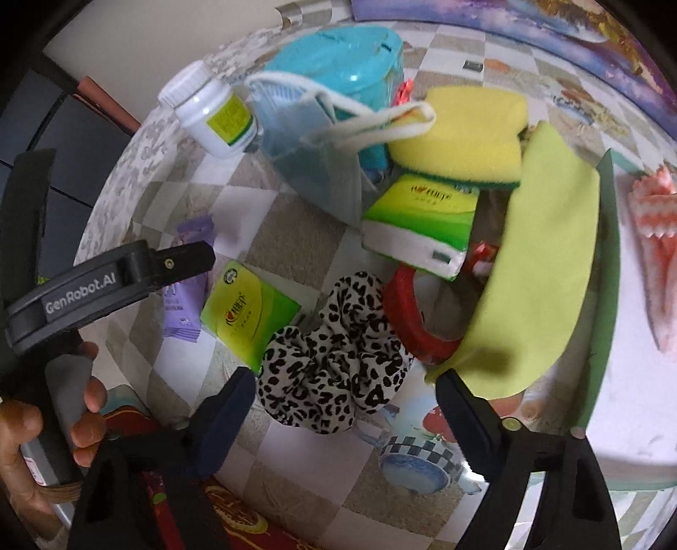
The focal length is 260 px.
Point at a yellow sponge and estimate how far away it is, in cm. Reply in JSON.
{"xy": [465, 131], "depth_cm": 10.9}
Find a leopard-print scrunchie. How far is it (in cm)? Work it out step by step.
Location: (338, 360)
Edges: (310, 330), (378, 411)
Span in the image = sqrt((378 - 310)**2 + (411 - 330)**2) = 106 px
Actual span ~ 5.3 cm
Depth = focal length * actual span / span in the image = 260 * 5.3 / 106 = 13.0 cm
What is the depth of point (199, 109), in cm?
15.0
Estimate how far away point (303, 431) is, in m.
0.147
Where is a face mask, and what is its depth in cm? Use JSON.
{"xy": [313, 140], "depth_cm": 10.0}
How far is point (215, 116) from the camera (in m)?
0.163
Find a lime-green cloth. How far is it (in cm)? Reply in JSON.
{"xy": [546, 262], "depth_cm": 9.9}
